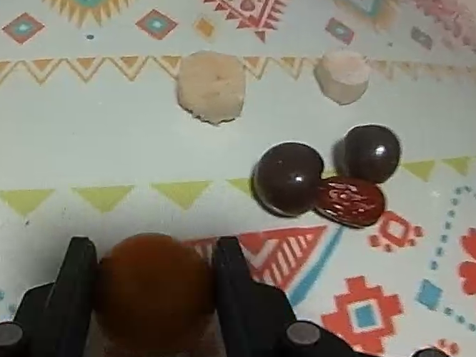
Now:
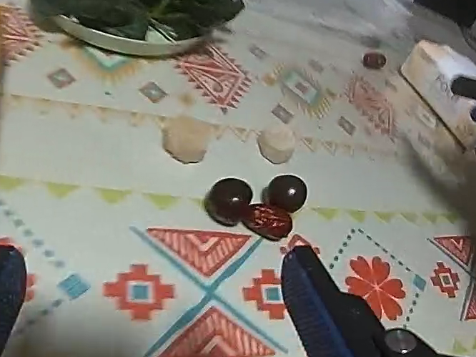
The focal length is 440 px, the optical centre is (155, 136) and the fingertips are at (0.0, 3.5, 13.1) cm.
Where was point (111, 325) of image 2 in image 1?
out of view
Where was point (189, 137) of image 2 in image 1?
[215, 83]
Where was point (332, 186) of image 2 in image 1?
[423, 126]
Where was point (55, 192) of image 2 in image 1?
[18, 205]
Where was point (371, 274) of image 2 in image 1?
out of view
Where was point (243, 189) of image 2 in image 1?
[307, 158]
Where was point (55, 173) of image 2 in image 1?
[17, 175]
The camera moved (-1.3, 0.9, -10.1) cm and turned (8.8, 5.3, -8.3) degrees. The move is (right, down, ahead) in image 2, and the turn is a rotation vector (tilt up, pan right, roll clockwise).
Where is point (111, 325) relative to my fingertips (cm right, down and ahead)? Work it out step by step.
In image 1: out of view, so can't triangulate
Estimated depth ≈ 20.4 cm
Right of the camera ≈ -2.2 cm
Down from the camera ≈ 9.4 cm
From the fingertips = (right, down, depth) − fingertips = (-2.2, 9.4, 20.4) − (0.0, 3.5, 13.1) = (-2.2, 5.9, 7.3) cm
Is that point where the fingertips would close? no
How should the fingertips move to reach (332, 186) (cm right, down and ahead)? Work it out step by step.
In image 1: (423, 126)
Lens distortion: noticeable, but triangulation still works here
Corrected for the turn = (423, 126) rotated by (-8.8, -5.3, 8.3) degrees = (367, 227)
Shift in y = 227 − 186 = 41 px
Pixels from centre = 227 − 136 = 91 px
Depth = (focal length × move down − pixels from centre × move ahead) ÷ shift = (440 × 0.9 − 91 × (-10.1)) ÷ 41 = (396 − (-919.1)) ÷ 41 = 1315.1 ÷ 41 = 32.1 cm
Right of the camera ≈ 13.9 cm
Down from the camera ≈ 3.9 cm
From the fingertips = (right, down, depth) − fingertips = (13.9, 3.9, 32.1) − (0.0, 3.5, 13.1) = (13.9, 0.4, 19.0) cm
Is that point where the fingertips would close? no
